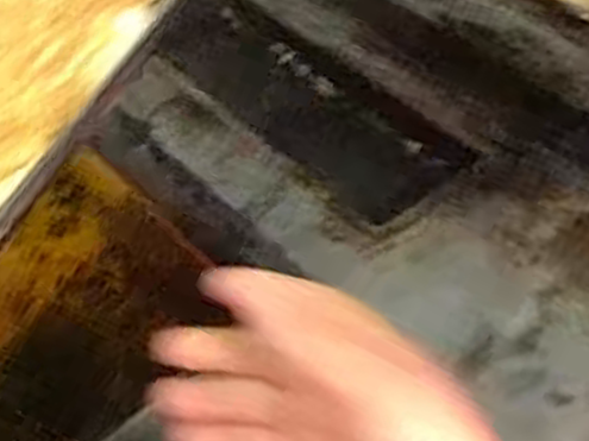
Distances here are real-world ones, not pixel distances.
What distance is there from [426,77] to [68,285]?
380 mm

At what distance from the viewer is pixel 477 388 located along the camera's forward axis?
0.637 metres

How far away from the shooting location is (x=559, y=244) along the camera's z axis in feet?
2.330

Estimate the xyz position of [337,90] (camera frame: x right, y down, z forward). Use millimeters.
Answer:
(35, -117, 858)

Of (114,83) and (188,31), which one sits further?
(188,31)

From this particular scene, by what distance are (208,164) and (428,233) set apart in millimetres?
166

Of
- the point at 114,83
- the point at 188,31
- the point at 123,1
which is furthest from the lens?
the point at 188,31

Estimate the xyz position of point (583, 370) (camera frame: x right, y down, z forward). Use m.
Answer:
(0.169, 0.088, 0.645)

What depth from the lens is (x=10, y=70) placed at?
499 millimetres

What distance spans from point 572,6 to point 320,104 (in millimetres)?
221

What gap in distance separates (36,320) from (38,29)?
0.405 meters

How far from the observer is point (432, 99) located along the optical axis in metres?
0.833

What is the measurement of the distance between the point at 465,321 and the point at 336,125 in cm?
25.0

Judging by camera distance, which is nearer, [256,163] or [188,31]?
[256,163]

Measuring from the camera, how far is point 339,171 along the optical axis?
845 millimetres

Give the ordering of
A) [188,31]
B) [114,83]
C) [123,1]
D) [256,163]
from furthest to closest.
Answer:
[188,31]
[256,163]
[123,1]
[114,83]

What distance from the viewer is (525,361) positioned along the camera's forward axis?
647 mm

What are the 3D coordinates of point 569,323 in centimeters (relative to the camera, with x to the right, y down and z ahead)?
(16.7, 6.3, 66.7)

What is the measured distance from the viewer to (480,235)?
71.4cm

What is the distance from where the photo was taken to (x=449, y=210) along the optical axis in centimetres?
73.6

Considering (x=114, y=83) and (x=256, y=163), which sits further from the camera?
(x=256, y=163)

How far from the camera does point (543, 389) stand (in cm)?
63.6

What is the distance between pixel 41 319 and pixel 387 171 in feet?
1.122
